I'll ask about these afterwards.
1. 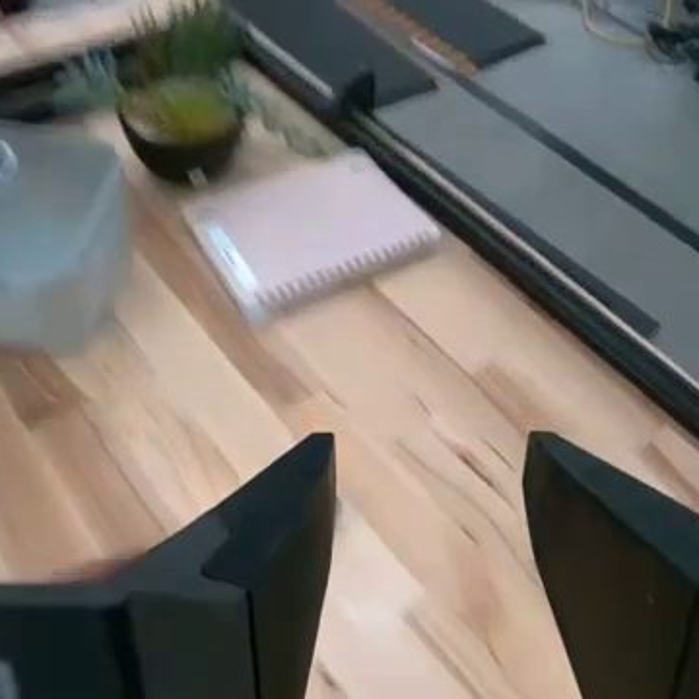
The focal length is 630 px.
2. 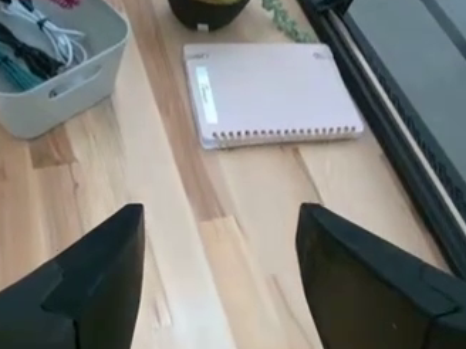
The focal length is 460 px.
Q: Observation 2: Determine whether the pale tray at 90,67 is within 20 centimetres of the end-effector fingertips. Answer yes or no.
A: no
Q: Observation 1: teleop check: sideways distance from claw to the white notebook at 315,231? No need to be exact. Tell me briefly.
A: Best guess: 6 centimetres to the left.
